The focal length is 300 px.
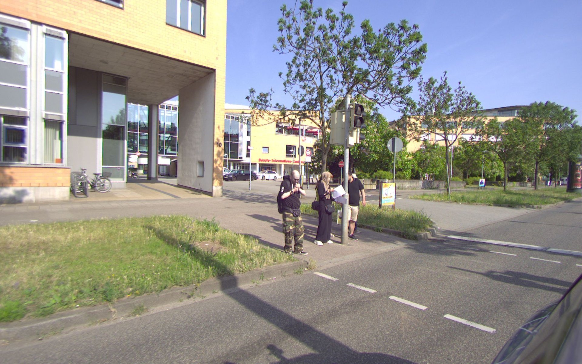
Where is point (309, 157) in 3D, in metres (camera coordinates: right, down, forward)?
(1.91, -1.75, 26.31)

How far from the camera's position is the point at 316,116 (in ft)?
39.4

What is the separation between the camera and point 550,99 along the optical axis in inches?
1352

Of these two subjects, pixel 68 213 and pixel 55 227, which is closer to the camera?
pixel 55 227

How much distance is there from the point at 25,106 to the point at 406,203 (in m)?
17.1

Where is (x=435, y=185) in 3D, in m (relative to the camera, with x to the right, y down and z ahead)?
(16.05, 0.69, 32.49)

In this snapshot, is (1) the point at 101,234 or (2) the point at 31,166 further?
(2) the point at 31,166

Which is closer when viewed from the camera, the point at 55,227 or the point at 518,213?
the point at 55,227

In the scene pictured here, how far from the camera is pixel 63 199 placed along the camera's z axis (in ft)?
38.8

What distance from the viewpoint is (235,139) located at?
5771 cm

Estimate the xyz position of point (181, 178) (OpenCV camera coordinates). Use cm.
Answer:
(-684, 1, 1946)

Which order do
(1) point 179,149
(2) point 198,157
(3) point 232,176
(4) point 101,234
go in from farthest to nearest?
1. (3) point 232,176
2. (1) point 179,149
3. (2) point 198,157
4. (4) point 101,234

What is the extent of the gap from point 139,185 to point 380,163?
27.9 m

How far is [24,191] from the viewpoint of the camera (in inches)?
436

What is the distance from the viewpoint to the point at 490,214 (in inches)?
526

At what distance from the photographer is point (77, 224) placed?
7.48 m

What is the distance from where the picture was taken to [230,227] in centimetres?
826

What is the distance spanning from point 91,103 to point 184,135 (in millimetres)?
5100

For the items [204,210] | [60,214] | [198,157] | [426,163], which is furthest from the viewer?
[426,163]

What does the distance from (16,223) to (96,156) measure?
1015cm

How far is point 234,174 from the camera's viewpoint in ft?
120

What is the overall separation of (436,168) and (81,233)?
4315cm

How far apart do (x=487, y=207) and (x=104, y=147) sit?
2113 cm
